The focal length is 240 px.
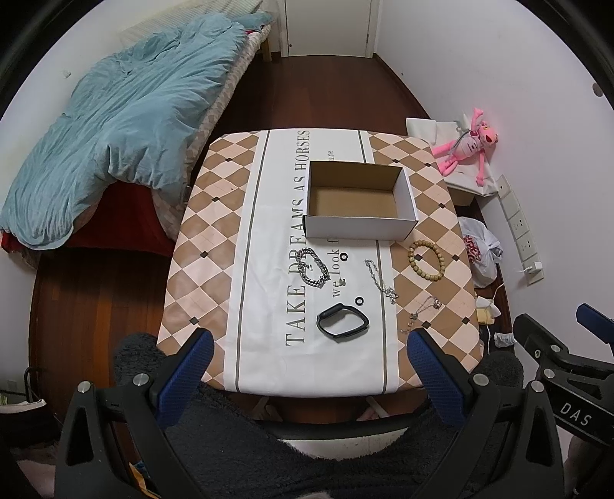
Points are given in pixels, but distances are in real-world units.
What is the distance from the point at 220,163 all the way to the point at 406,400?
881mm

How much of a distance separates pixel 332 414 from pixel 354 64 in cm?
254.7

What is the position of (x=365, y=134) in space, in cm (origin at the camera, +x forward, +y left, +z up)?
(51.2, -14.0, 31.3)

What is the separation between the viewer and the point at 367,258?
38.7 cm

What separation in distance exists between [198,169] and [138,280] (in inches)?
24.12

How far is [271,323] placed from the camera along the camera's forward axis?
13.67 inches

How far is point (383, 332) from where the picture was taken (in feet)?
1.11

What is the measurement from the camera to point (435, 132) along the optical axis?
87.4cm

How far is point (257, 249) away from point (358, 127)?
1146 mm

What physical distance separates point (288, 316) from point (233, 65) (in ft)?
3.53

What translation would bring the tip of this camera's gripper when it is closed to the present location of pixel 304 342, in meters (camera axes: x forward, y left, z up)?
(0.206, 0.006, -0.086)

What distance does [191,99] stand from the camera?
1.518 ft

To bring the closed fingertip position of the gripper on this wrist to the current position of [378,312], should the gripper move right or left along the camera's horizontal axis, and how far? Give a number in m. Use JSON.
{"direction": "right", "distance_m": 0.108}

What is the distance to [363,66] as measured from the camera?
1.59m

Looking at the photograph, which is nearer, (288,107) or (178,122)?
(178,122)

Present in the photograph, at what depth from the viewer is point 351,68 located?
5.111ft

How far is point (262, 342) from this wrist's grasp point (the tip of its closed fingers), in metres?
0.23

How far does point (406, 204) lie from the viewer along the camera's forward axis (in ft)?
1.22

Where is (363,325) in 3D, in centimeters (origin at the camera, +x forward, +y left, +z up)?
(33.6, -8.1, -9.6)

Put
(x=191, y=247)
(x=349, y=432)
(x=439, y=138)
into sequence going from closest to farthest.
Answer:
(x=349, y=432), (x=191, y=247), (x=439, y=138)

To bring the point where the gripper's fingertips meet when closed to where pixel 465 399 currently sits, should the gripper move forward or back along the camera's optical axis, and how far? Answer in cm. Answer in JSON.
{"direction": "back", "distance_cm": 7.4}

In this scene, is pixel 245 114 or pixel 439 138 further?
pixel 245 114

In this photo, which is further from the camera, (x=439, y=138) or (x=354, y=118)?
(x=354, y=118)

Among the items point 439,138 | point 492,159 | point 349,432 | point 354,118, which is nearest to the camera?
point 349,432

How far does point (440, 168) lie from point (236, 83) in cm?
89.9

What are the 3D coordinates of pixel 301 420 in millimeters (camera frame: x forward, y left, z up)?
(629, 26, -509)

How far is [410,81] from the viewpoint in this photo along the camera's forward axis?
1210mm
